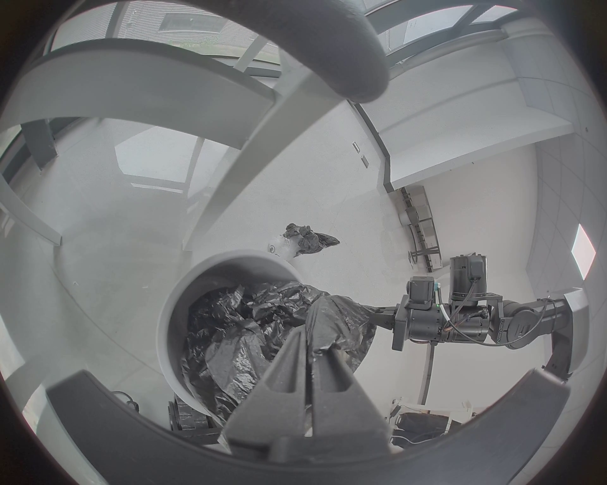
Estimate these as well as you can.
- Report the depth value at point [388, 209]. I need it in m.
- 1.643 m
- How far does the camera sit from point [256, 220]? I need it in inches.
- 19.9 in
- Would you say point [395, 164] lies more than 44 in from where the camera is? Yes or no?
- Yes
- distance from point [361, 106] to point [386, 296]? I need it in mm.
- 2783 mm
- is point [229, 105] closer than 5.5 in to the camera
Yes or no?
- Yes
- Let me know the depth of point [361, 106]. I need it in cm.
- 206.1 cm
